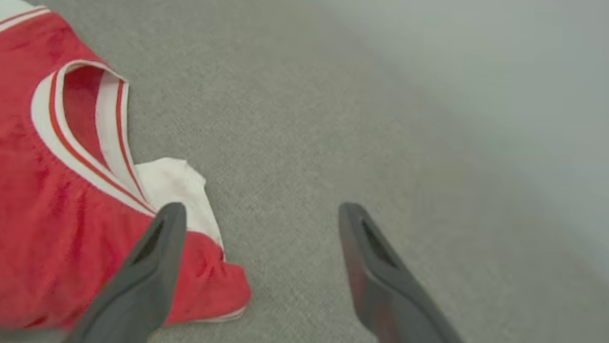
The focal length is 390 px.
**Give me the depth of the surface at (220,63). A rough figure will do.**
33 cm

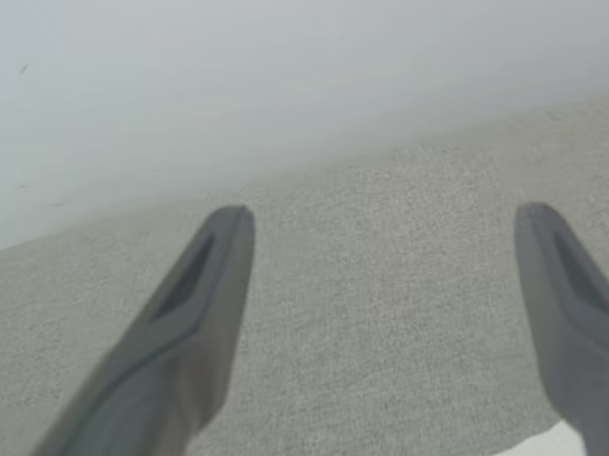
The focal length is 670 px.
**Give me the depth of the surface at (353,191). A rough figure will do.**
40 cm

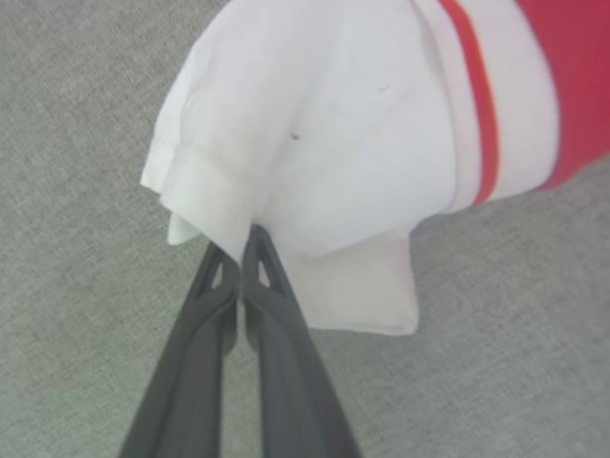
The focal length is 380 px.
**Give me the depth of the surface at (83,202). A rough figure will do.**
14 cm

